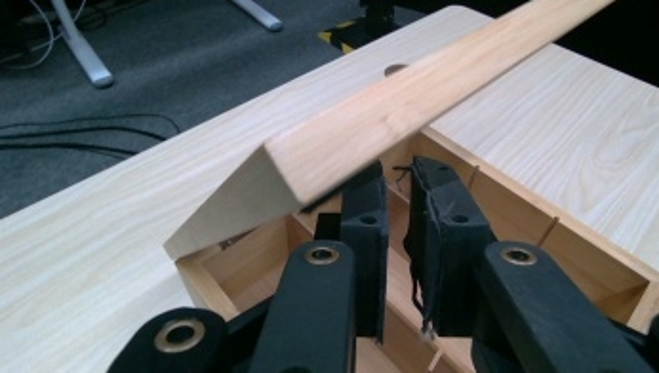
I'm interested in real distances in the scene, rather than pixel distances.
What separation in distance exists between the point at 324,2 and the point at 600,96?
177.7 cm

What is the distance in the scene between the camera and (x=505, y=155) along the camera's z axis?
443mm

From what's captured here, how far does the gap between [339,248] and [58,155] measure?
1.486 metres

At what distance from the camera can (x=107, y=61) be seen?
1655 millimetres

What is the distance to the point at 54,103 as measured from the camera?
1.474m

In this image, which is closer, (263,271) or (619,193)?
(263,271)

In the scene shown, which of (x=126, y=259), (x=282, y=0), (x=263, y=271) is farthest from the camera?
(x=282, y=0)

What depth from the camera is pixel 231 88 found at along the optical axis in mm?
1549

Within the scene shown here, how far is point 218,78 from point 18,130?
2.124 ft

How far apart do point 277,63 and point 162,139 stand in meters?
0.565

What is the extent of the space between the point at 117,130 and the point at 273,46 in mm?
715

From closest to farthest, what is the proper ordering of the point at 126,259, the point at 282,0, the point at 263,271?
the point at 263,271, the point at 126,259, the point at 282,0

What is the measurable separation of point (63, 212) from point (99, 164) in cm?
100.4

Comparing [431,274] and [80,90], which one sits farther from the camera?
[80,90]

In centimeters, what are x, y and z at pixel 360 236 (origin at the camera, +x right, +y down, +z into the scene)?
(0.6, 1.0, 7.9)

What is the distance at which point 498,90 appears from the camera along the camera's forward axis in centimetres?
52.5

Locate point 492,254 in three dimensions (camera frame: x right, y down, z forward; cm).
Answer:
(2.8, 1.2, 6.9)

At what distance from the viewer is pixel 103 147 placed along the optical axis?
52.33 inches

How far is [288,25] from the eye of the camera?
1892mm

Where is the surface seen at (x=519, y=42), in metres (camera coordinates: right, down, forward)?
(0.052, -0.040, 0.108)

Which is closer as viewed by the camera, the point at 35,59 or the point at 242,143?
the point at 242,143

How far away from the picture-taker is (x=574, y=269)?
0.299 metres

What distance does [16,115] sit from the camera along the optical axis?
1430mm
